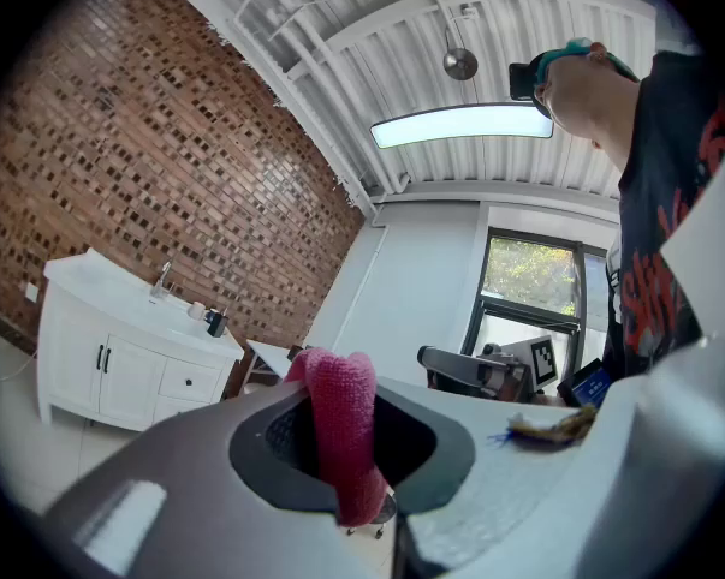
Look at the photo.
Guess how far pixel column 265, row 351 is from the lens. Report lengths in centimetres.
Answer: 123.3
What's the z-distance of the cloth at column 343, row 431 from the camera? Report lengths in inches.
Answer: 3.0
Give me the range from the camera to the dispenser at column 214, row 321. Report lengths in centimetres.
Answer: 89.3
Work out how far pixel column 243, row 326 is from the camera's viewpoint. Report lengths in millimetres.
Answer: 1309
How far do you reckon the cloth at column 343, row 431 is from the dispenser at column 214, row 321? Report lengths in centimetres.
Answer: 119.4
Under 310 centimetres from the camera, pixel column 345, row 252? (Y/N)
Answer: Y
